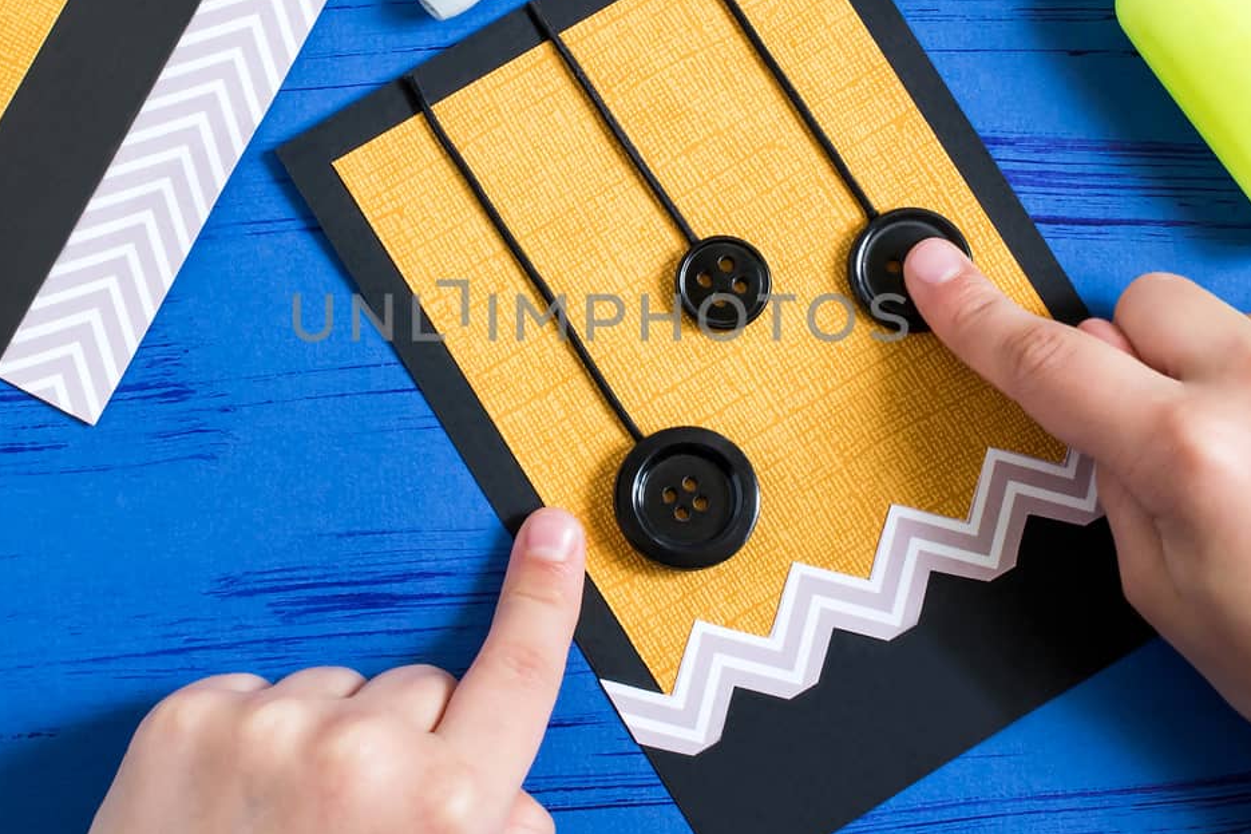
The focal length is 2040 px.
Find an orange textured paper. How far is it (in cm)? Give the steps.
Location: (626, 249)
Opposite edges: (574, 30), (858, 570)
Size in pixels = √((858 - 574)² + (570 - 30)²) = 610 px
True size ≈ 11.8 cm
Depth = focal length × true size / size in pixels = 2040 × 11.8 / 610 = 39.5 cm
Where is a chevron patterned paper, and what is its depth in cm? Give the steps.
Location: (858, 600)
Opposite edges: (630, 728), (1093, 463)
Size in pixels = √((1093 - 630)² + (728 - 463)²) = 533 px
True size ≈ 10.3 cm
Depth = focal length × true size / size in pixels = 2040 × 10.3 / 533 = 39.4 cm
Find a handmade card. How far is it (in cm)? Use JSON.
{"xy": [737, 358], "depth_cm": 39.5}
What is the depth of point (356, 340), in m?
0.397
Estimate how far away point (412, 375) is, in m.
0.396
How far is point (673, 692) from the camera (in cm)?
39.2
